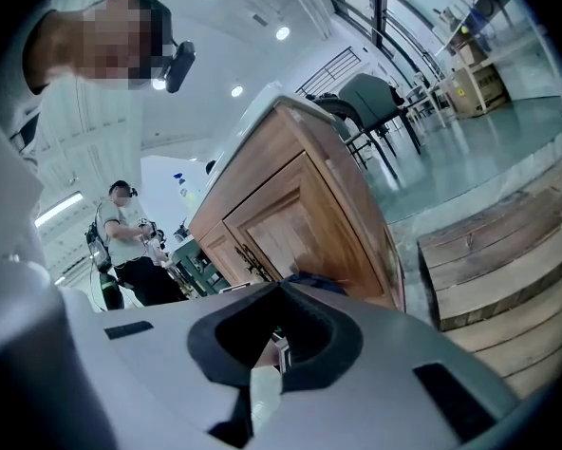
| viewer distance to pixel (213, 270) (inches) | 50.1 |
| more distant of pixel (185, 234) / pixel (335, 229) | pixel (185, 234) |
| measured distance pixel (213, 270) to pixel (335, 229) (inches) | 53.5 |
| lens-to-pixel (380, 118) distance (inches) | 34.1 |
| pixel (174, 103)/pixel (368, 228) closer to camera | pixel (368, 228) |
